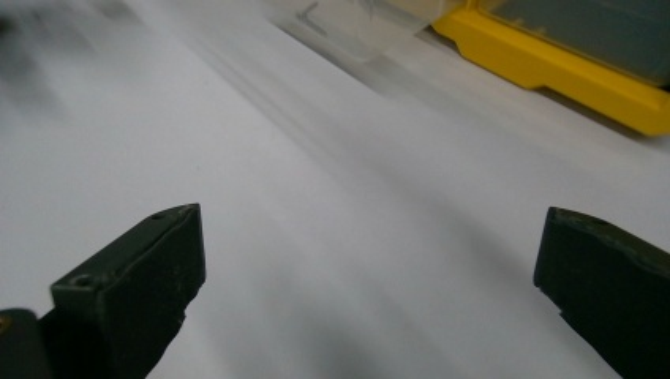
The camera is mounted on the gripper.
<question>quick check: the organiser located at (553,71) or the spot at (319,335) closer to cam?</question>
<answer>spot at (319,335)</answer>
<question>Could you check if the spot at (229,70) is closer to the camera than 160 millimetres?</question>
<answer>No.</answer>
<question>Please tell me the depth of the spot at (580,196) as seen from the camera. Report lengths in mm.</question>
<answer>170</answer>
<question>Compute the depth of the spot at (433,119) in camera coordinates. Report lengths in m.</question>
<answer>0.203</answer>
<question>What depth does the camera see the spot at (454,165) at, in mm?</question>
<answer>184</answer>
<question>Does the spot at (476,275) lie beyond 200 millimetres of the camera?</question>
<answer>No.</answer>
